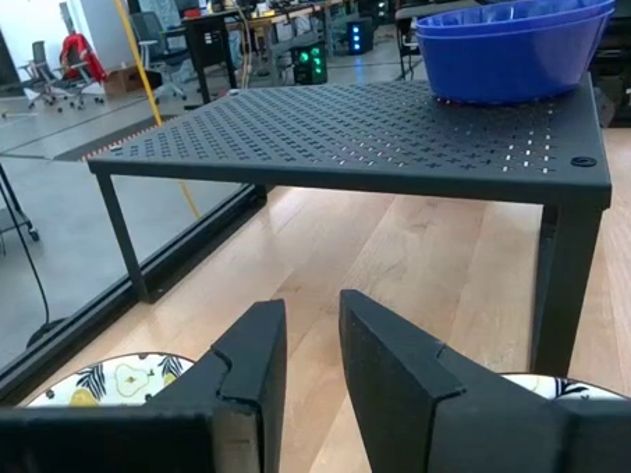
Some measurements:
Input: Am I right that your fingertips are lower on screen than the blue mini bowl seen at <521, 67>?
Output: Yes.
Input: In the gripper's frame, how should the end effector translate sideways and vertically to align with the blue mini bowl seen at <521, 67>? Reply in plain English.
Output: It's 0.145 m to the right and 0.054 m up.
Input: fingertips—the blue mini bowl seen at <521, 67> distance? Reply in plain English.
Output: It measures 0.246 m.
